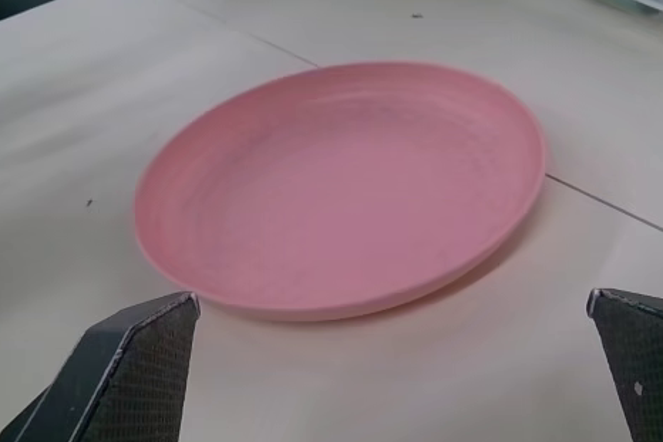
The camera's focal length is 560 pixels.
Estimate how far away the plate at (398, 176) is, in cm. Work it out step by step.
Physical size ~ 19.3 cm
Opposite edges: (140, 241), (544, 140)
Size in the image = sqrt((544 - 140)**2 + (241 - 140)**2) = 416 px
Distance = focal length * physical size / size in the image = 560 * 19.3 / 416 = 26.0 cm
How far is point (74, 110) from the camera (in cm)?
43.6
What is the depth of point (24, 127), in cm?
43.0
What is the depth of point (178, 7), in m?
0.58
